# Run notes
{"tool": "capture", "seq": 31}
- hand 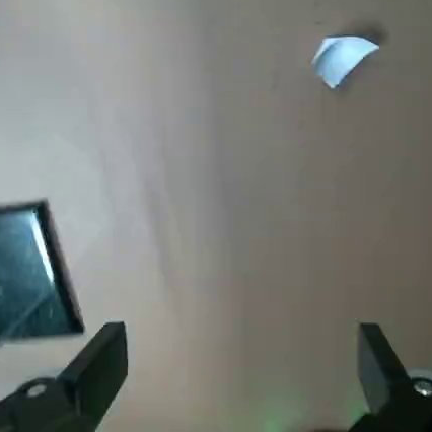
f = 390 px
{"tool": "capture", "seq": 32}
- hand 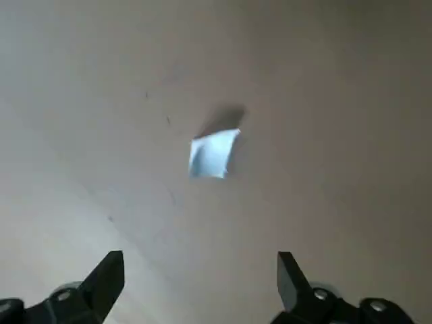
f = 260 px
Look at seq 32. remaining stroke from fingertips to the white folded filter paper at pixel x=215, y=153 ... 6.2 in
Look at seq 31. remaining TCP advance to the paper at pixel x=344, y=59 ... 12.5 in
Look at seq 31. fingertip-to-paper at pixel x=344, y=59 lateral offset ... right: 3.8 in
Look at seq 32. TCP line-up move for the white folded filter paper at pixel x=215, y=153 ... right: 0.2 in, up: 1.9 in
